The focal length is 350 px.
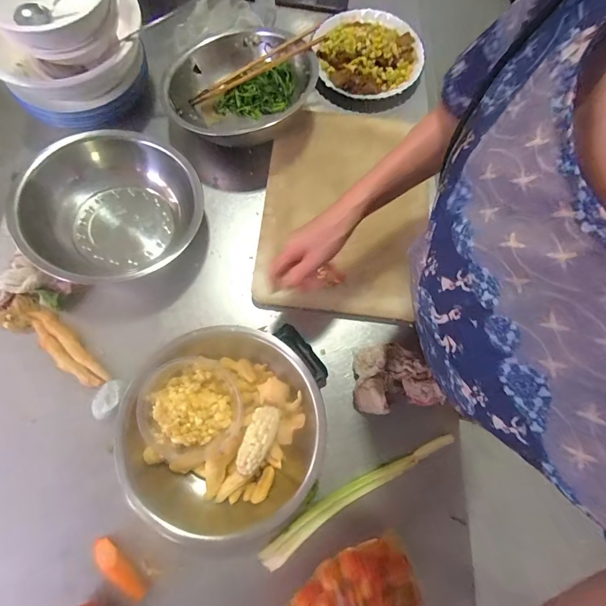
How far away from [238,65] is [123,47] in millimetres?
205

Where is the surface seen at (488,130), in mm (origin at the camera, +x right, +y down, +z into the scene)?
(124, -116, 236)

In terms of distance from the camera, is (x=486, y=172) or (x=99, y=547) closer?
(x=486, y=172)

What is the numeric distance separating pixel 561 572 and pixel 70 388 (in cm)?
77.1

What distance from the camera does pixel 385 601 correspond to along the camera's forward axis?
356 millimetres

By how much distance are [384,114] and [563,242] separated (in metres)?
0.621

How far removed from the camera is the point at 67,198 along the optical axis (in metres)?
0.557

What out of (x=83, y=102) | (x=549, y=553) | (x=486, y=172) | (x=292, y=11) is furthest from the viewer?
(x=292, y=11)

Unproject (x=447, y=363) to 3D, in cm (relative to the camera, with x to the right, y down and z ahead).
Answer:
(11.9, 5.0, 29.1)

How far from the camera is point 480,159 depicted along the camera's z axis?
9.26 inches

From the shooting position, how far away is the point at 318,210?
644 mm

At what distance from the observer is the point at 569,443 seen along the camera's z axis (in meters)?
0.198

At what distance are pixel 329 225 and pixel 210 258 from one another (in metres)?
0.278

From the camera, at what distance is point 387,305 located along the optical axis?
23.75 inches

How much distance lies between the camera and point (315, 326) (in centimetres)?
60.1

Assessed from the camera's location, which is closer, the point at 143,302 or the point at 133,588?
the point at 133,588

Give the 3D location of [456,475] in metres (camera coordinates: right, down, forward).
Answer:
(0.259, 0.290, 0.594)

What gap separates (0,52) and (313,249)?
0.664 metres

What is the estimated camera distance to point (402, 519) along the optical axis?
56.2 cm

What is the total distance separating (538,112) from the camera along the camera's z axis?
0.205 meters

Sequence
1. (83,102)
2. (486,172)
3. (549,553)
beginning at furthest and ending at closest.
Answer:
(83,102) > (549,553) > (486,172)
